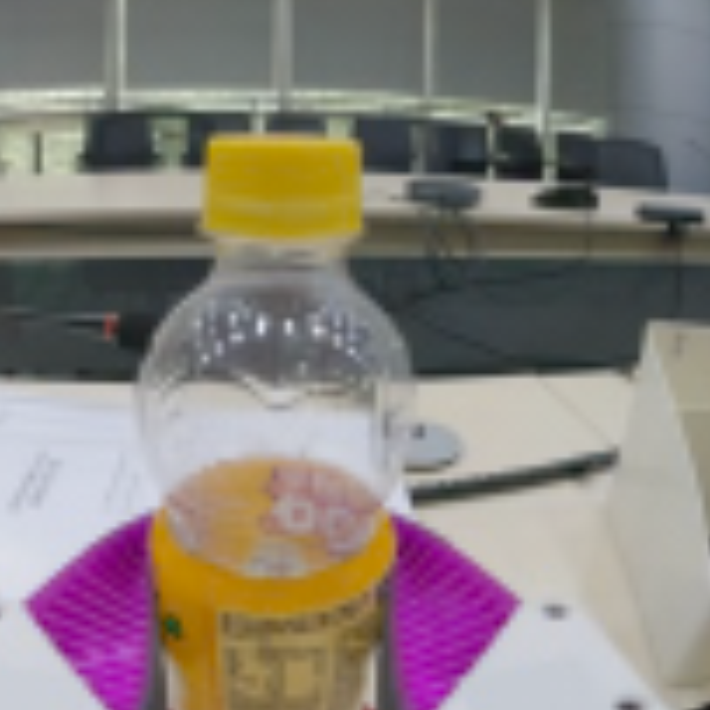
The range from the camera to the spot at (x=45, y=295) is 1.58 metres.
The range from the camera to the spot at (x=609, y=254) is 1.64 metres.
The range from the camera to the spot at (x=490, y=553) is 0.32 metres.
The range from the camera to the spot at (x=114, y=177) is 2.05 metres.
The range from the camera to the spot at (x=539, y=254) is 1.61 metres.
